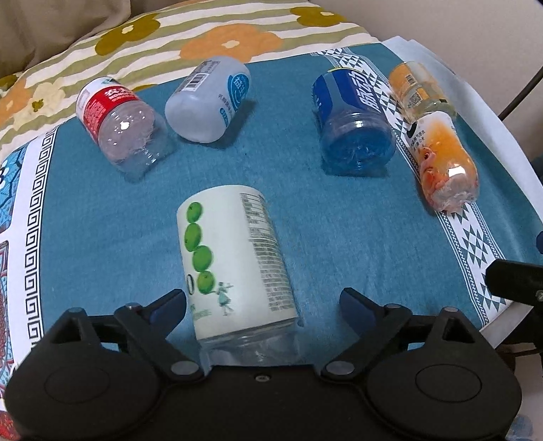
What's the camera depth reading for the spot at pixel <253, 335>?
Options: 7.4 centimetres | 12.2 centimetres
12.2 centimetres
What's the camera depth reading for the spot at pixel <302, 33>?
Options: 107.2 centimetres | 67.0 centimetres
67.0 centimetres
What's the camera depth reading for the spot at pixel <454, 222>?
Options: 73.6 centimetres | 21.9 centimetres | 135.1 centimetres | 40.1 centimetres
21.9 centimetres
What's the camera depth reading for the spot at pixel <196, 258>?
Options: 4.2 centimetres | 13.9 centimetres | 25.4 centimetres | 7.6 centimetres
13.9 centimetres
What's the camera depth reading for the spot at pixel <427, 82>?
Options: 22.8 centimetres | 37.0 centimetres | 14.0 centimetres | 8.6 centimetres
22.8 centimetres
